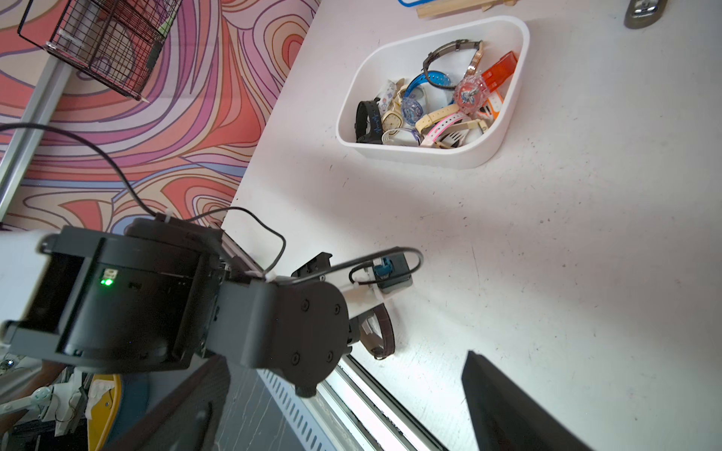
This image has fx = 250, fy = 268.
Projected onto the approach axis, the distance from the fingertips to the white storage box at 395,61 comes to 41.8 cm.
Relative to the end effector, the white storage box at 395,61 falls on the right.
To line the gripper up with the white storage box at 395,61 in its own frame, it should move 6.9 cm to the right and 12.6 cm up.
